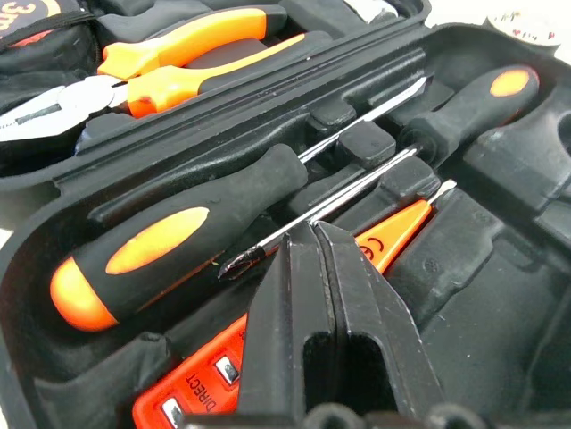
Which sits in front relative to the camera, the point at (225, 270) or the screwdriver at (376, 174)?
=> the point at (225, 270)
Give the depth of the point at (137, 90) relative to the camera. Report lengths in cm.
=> 13.3 cm
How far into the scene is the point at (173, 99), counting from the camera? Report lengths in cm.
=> 13.3 cm
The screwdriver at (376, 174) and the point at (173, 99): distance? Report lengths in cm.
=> 8.1 cm
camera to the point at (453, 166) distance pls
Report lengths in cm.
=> 14.7 cm
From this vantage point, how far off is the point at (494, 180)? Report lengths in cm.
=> 13.8 cm
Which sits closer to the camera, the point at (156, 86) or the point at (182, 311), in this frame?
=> the point at (182, 311)
